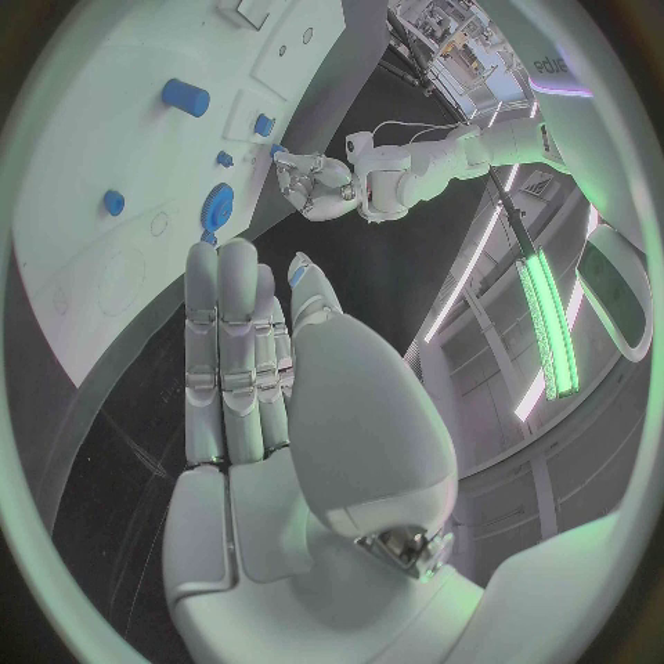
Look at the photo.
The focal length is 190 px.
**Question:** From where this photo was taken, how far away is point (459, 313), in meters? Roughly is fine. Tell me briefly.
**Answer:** Along the camera's viewing axis, point (459, 313) is 2.55 m out.

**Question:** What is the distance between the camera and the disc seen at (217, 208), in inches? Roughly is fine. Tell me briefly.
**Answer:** The estimated depth of the disc seen at (217, 208) from the camera is 8 in.

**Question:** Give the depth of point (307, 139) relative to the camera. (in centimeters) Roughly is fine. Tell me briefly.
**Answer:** Seen from the camera, point (307, 139) lies at a depth of 38 cm.

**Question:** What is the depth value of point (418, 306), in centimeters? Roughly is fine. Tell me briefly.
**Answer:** Along the camera's viewing axis, point (418, 306) is 126 cm out.

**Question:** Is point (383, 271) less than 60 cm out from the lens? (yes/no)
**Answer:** no

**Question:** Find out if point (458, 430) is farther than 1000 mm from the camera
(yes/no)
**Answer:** yes

